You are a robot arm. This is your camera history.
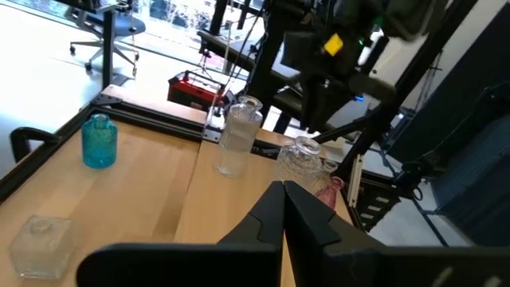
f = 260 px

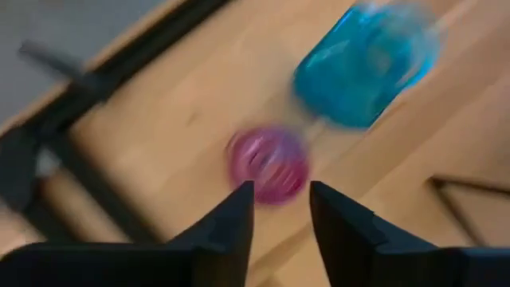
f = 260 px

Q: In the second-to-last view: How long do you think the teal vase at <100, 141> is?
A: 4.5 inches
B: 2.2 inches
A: A
